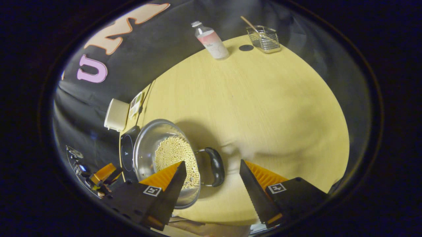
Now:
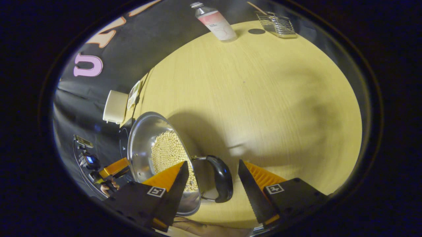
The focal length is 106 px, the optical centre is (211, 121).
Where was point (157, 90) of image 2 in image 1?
[159, 101]
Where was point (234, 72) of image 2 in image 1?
[227, 88]
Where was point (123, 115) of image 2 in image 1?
[124, 123]
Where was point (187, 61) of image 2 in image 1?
[187, 76]
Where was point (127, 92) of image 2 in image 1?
[128, 101]
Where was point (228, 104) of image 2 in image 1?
[222, 115]
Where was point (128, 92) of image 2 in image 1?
[129, 102]
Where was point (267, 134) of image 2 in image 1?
[253, 137]
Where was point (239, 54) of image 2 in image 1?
[232, 71]
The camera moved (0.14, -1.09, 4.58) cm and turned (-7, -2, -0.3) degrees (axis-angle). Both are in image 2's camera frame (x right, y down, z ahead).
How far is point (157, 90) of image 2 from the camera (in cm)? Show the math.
Match in image 1: (159, 101)
Lens distortion: too large to triangulate
Depth ≈ 35.1 cm
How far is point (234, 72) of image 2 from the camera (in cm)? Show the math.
Match in image 1: (227, 88)
Lens distortion: too large to triangulate
Depth ≈ 20.2 cm
